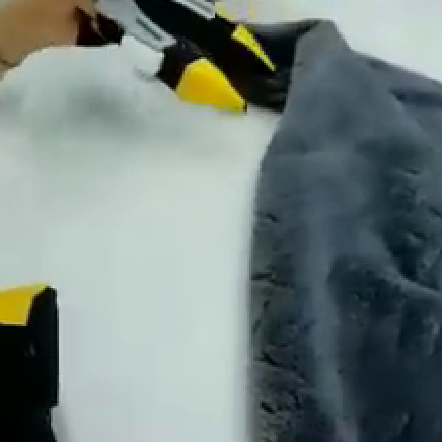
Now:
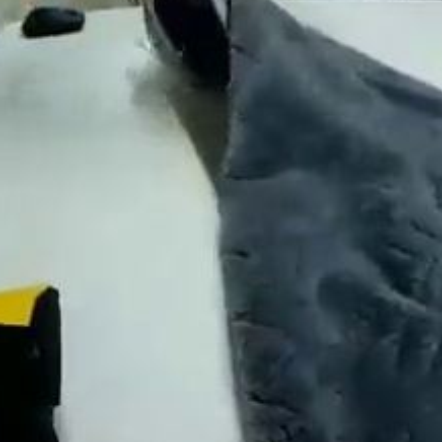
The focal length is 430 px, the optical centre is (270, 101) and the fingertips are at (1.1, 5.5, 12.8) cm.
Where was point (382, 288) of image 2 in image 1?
[388, 270]
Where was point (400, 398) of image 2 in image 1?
[402, 379]
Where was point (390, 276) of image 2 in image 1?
[399, 260]
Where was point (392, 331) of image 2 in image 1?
[392, 312]
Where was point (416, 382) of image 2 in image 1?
[419, 364]
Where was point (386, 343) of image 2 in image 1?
[387, 324]
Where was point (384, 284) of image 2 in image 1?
[392, 267]
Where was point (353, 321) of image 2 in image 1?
[354, 302]
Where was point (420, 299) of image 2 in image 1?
[424, 282]
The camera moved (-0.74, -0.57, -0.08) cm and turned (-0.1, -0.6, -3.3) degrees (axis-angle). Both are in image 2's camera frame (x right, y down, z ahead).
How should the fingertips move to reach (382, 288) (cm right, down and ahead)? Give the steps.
Same point in image 1: (388, 270)
Lens distortion: too large to triangulate
Depth ≈ 18.6 cm
Right of the camera ≈ 5.3 cm
Down from the camera ≈ 8.9 cm
Offset = (right, down, depth) - fingertips = (5.3, 8.9, 18.6) - (1.1, 5.5, 12.8) = (4.2, 3.4, 5.8) cm
Between the fingers? no
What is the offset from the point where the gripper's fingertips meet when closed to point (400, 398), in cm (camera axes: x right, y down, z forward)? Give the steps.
Same point in image 1: (402, 379)
Lens distortion: too large to triangulate
Depth ≈ 13.6 cm
Right of the camera ≈ 5.2 cm
Down from the camera ≈ 11.9 cm
Offset = (right, down, depth) - fingertips = (5.2, 11.9, 13.6) - (1.1, 5.5, 12.8) = (4.1, 6.4, 0.8) cm
Between the fingers? no
